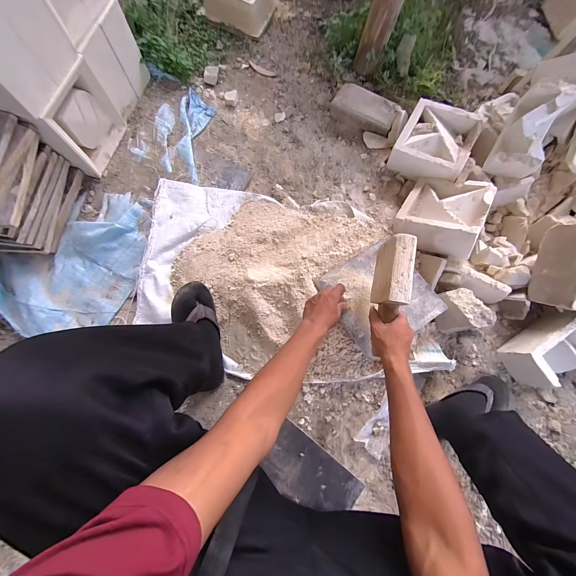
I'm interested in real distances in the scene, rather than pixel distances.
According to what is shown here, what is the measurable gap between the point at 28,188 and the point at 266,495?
2.715 ft

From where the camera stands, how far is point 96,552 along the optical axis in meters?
0.170

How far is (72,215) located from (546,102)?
50.98 inches

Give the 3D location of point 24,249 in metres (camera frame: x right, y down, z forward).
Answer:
(-0.684, -0.099, 0.658)

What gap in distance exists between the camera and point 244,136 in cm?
85.5

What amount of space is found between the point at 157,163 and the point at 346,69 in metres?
0.749

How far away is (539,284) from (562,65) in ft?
2.098

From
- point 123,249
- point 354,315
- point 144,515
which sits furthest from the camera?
point 123,249

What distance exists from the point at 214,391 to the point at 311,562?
0.409 m

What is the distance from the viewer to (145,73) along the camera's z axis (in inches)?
33.26

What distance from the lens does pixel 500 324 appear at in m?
0.730

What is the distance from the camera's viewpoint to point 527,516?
0.325m

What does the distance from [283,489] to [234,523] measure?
26.5 cm

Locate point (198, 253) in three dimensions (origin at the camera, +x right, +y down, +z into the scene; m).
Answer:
(-0.250, -0.098, 0.709)

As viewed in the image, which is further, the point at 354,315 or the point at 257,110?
the point at 257,110

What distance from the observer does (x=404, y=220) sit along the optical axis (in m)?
0.696

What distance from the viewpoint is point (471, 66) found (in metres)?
0.965

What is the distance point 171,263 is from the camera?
711 millimetres

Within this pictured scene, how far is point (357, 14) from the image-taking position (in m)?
0.872

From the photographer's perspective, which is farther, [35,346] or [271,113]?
[271,113]

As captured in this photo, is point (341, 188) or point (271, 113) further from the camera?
point (271, 113)

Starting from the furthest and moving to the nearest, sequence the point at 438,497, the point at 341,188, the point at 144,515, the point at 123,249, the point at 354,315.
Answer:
the point at 341,188
the point at 123,249
the point at 354,315
the point at 438,497
the point at 144,515

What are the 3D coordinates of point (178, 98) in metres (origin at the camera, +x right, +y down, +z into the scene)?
(-0.373, -0.645, 0.862)
